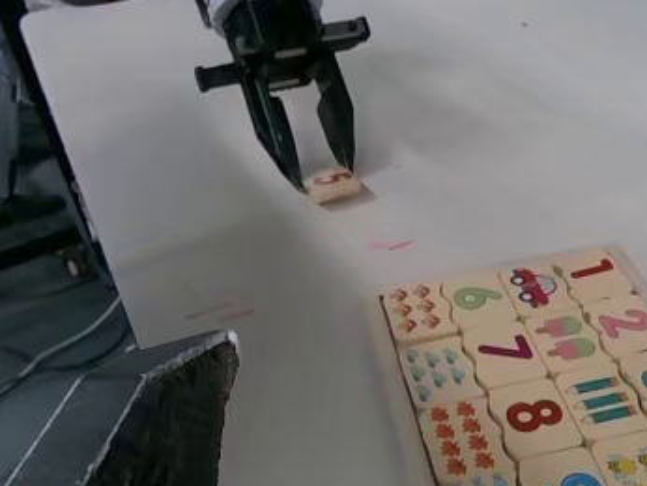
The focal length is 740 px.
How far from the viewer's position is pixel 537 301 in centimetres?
31.8

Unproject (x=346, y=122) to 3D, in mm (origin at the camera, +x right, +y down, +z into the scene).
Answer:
(15, -70, 438)

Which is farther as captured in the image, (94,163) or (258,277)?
(94,163)

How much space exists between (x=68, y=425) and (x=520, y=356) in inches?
9.72

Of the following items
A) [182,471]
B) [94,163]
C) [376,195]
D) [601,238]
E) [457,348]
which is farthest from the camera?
[94,163]

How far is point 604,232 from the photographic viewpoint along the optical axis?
358 mm

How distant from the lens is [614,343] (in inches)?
11.37

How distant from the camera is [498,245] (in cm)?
36.1

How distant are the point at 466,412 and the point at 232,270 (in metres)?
0.153

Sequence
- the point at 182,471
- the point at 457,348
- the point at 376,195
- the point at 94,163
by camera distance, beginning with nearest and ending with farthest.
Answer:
1. the point at 182,471
2. the point at 457,348
3. the point at 376,195
4. the point at 94,163

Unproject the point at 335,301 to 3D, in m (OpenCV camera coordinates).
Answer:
(0.006, 0.028, 0.344)

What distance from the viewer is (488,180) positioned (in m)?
0.413

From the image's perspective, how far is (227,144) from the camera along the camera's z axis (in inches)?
19.27

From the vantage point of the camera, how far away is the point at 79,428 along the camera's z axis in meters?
0.069

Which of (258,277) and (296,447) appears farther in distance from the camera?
(258,277)

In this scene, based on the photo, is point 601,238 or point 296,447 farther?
point 601,238

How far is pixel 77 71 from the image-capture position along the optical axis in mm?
625

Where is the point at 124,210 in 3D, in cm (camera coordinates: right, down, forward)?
(-11.3, -1.8, 43.8)

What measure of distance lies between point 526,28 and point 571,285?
34.5cm

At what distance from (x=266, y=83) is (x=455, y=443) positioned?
0.837ft

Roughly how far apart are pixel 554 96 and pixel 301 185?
0.192 meters

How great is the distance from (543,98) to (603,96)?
40mm

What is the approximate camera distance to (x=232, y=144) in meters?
0.488
